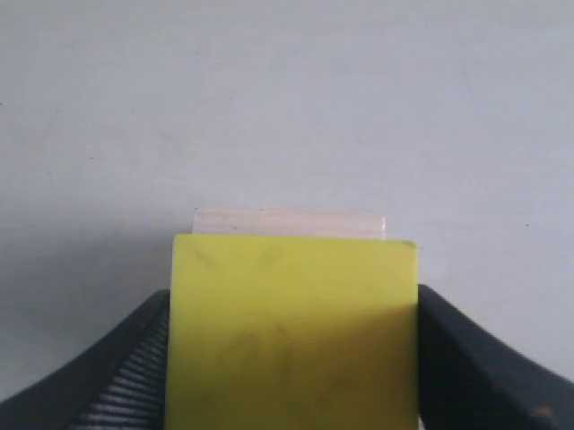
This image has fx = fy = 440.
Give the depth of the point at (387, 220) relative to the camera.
The depth is 26.3 centimeters.
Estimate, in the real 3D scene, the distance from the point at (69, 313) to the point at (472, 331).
About 24.6 centimeters, straight-line.
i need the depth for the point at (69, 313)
26.4 centimeters.
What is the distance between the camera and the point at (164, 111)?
Maybe 28.3 centimeters.
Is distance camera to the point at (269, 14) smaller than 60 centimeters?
Yes.
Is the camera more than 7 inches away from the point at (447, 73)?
Yes.
